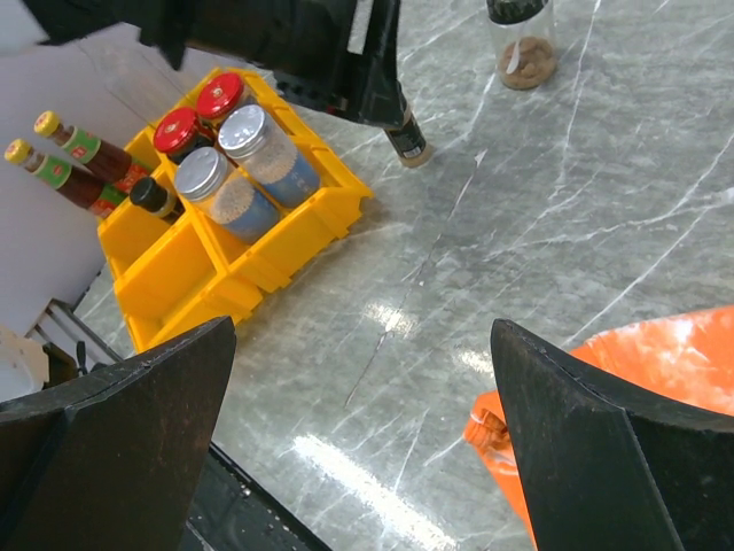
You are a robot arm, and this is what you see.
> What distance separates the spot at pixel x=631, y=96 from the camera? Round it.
about 46 centimeters
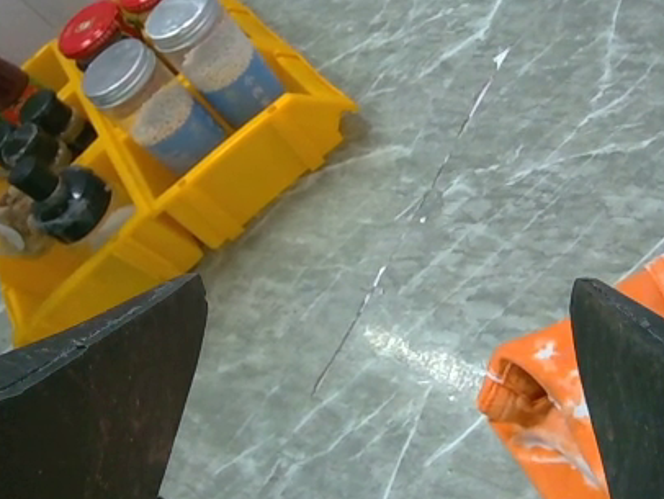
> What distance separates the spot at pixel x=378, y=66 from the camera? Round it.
about 58 centimeters
